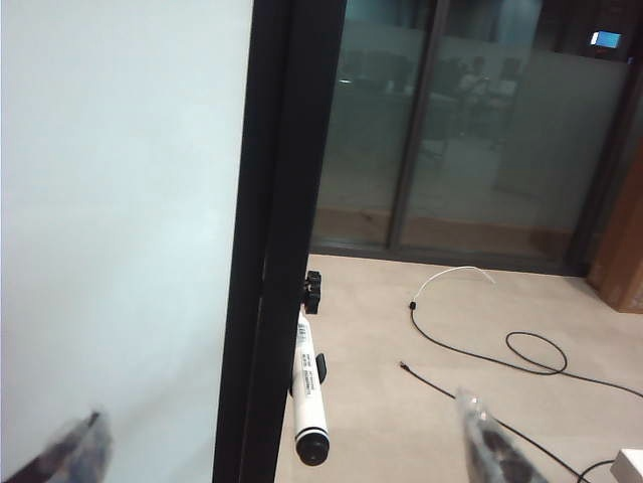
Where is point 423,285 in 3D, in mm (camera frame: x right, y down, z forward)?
(483, 227, 2291)

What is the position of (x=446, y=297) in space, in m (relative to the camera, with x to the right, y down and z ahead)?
(0.577, 0.277, 2.213)

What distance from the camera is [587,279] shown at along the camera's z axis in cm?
266.0

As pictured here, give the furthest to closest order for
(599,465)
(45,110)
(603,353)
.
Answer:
(603,353)
(599,465)
(45,110)

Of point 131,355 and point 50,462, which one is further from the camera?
point 131,355

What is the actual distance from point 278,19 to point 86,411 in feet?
0.728

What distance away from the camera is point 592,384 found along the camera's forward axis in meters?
1.746

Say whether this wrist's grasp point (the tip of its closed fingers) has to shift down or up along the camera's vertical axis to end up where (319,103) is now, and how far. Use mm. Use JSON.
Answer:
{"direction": "up", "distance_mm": 94}

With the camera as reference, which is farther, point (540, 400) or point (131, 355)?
point (540, 400)

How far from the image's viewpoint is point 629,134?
2.295m

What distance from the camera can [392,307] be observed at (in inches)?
79.85

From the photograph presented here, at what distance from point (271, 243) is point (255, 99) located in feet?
0.209

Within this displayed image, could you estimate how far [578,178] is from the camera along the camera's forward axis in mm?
2429

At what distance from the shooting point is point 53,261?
0.705ft

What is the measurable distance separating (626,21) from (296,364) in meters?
2.599

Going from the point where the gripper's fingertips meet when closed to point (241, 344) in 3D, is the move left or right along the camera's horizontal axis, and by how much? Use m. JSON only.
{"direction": "left", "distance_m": 0.036}

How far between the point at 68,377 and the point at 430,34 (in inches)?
84.21

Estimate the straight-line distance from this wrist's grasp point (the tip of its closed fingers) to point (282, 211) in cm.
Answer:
12.1

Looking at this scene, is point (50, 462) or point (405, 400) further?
point (405, 400)

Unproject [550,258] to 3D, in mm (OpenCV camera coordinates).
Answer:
(1269, 103, 2615)

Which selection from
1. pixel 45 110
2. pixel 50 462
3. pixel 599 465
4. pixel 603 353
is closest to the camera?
pixel 50 462

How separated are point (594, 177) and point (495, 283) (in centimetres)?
75.9

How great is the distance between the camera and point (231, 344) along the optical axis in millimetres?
242

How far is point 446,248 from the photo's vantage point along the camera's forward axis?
250.1 cm

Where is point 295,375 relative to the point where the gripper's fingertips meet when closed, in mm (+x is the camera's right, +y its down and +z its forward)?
(-8, 36, 150)

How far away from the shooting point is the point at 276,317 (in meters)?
0.227

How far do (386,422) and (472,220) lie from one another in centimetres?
139.6
